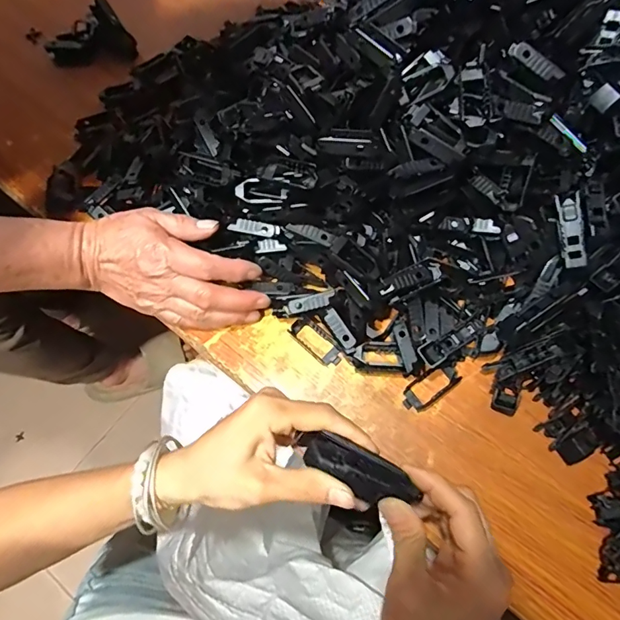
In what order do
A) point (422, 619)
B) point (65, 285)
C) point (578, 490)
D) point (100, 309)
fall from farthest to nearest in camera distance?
point (100, 309) > point (65, 285) > point (578, 490) > point (422, 619)

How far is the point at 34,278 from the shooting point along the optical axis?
1.183ft

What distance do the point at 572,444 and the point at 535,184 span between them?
0.21 meters

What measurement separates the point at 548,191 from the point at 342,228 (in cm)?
17.3

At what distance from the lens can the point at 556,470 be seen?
350 millimetres

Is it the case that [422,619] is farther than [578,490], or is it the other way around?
[578,490]

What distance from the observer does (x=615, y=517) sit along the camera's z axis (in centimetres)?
32.2

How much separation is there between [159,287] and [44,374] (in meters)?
0.48

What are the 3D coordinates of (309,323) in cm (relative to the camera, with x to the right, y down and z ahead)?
(-0.1, 1.2, 39.9)

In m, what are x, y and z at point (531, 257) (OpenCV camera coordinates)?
(0.190, -0.045, 0.383)

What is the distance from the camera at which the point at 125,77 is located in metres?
0.50

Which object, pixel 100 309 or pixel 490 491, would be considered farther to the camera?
pixel 100 309

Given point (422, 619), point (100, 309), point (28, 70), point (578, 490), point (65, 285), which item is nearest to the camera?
point (422, 619)

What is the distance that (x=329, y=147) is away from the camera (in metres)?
0.35

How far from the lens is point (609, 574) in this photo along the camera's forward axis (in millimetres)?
315

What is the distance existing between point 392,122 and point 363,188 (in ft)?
0.19

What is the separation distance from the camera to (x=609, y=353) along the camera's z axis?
336mm

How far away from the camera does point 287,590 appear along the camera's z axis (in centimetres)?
39.0

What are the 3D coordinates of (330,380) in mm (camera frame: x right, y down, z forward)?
(18, 60, 381)

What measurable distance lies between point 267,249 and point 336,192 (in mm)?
79

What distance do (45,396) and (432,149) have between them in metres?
0.95

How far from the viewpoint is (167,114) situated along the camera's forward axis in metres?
0.49

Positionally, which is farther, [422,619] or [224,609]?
[224,609]
